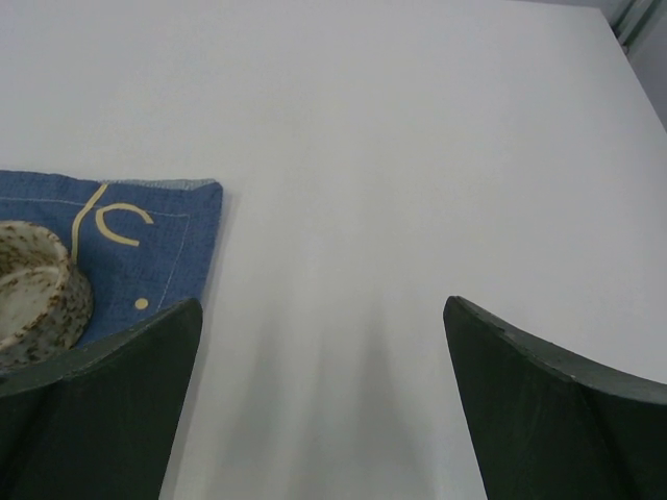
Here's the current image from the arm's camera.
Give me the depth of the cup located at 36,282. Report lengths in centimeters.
22.3cm
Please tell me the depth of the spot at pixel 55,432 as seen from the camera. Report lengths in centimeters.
6.9cm
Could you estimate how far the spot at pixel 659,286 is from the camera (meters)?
0.253m
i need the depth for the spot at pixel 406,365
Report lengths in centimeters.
21.6cm
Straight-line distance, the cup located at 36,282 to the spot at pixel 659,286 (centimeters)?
36.9cm
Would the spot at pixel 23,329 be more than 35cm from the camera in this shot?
no
